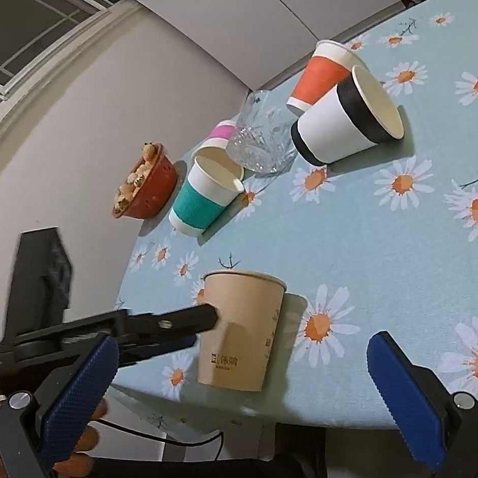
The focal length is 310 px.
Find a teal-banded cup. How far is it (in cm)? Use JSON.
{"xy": [211, 187], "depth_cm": 36.9}
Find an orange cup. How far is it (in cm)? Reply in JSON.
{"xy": [332, 62], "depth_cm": 27.8}
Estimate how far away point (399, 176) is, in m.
0.23
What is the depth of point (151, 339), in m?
0.18
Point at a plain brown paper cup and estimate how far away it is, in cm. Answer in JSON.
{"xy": [234, 354], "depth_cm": 21.7}
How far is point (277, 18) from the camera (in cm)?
121.7
